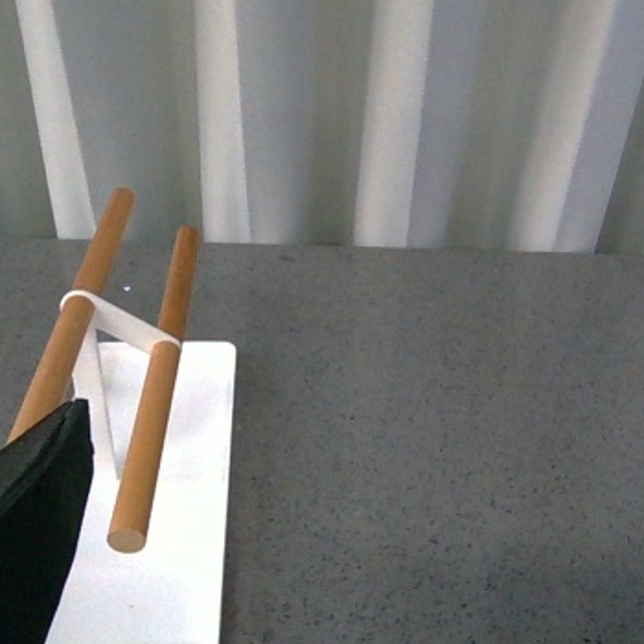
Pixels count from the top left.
To line the gripper up with the stand at column 162, row 562, it needs to move nine centimetres left.
In the gripper's frame, the stand at column 162, row 562 sits relative to its pointing line, up or down, at twenty-six centimetres down.
For the fingertips to be even with the stand at column 162, row 562, the arm must advance eighteen centimetres.
